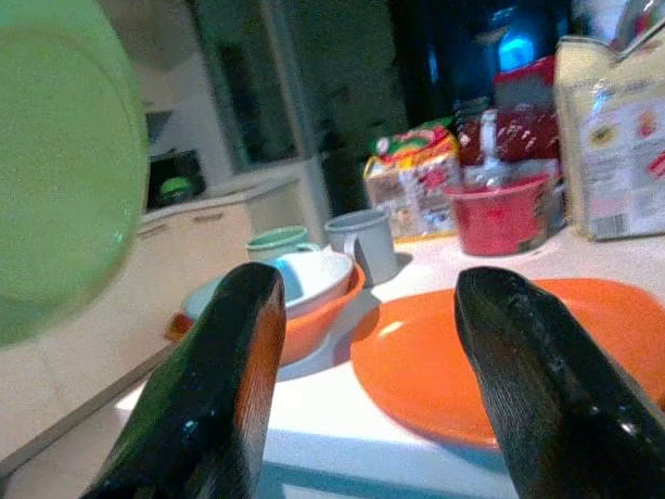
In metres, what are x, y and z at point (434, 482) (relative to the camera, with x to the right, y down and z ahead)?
(0.060, 0.138, 0.258)

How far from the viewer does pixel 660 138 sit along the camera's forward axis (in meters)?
0.439

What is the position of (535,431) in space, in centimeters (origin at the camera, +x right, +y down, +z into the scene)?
(3.1, 2.8, 6.7)

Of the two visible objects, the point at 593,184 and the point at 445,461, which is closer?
the point at 445,461

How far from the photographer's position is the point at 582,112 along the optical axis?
18.09 inches

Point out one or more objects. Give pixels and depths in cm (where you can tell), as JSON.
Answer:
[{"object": "orange bowl", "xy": [316, 318], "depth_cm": 33.4}, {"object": "grey mug", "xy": [360, 243], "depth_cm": 51.3}, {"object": "white table", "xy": [348, 452], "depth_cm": 28.3}, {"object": "red container", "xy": [499, 213], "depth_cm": 50.3}, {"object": "orange plate", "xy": [432, 355]}]

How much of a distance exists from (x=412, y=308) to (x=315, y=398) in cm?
12.9

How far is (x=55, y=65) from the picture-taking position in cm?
20.9

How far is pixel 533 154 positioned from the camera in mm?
560

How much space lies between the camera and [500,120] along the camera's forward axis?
0.579 meters

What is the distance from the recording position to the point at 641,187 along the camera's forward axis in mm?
458

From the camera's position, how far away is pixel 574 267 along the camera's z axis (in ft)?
1.479

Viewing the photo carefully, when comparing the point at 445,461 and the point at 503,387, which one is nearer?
the point at 503,387

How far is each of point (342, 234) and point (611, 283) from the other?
271 millimetres

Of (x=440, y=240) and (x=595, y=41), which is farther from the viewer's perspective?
(x=440, y=240)

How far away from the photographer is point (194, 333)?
0.072m

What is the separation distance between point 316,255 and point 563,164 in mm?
324

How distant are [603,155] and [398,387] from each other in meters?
0.348
